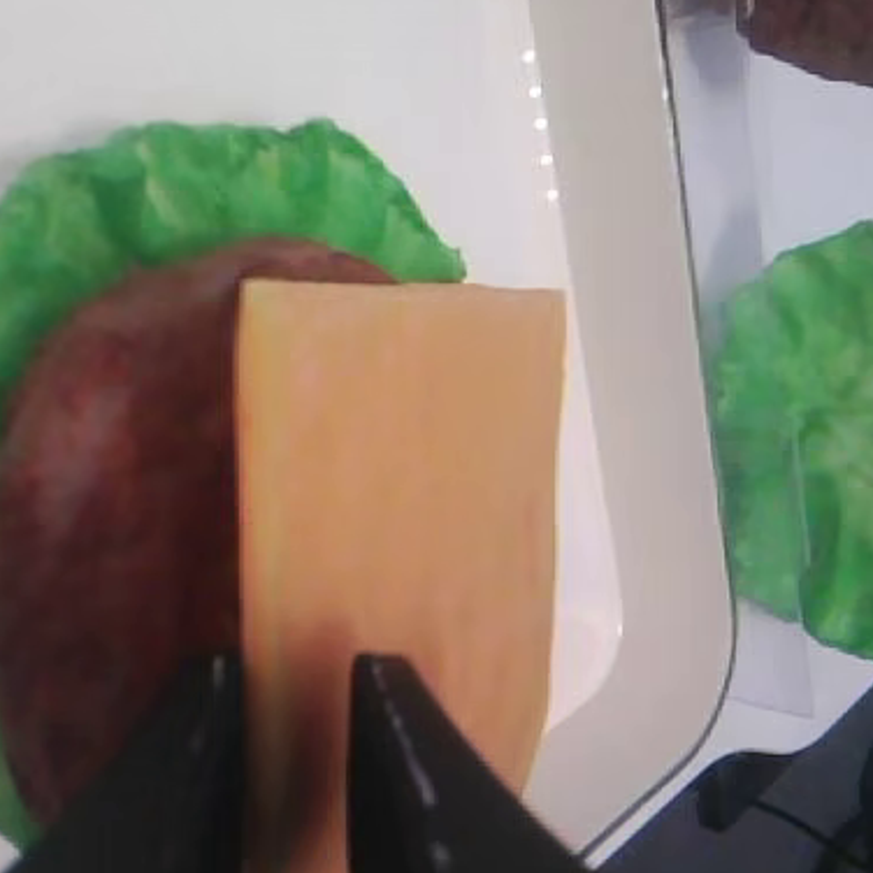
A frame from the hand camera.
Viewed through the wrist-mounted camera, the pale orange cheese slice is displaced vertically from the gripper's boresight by 2.5 cm up.
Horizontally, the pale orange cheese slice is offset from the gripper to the right.
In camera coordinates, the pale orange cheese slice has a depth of 13.2 cm.
